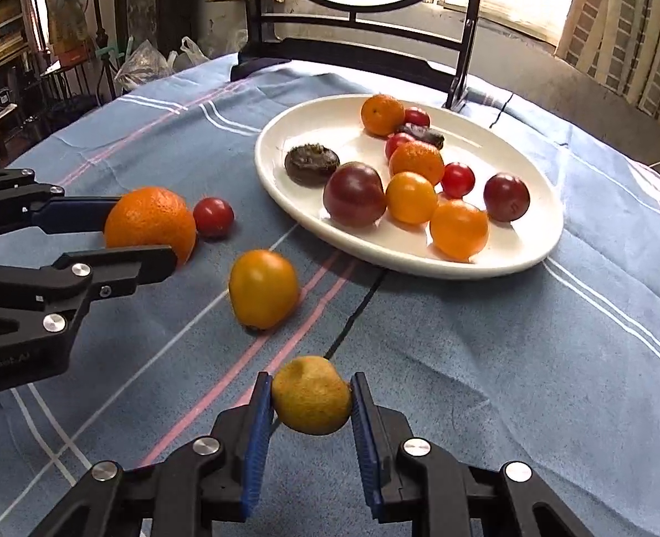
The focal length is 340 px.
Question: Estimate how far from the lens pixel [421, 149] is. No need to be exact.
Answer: 9 inches

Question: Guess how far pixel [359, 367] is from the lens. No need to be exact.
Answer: 7 inches

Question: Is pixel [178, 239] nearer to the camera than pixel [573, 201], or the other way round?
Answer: pixel [178, 239]

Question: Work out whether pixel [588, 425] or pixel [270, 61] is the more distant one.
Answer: pixel [270, 61]

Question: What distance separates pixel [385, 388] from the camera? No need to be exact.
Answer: 6 inches

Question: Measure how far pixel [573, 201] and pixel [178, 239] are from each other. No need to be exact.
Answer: 15 inches

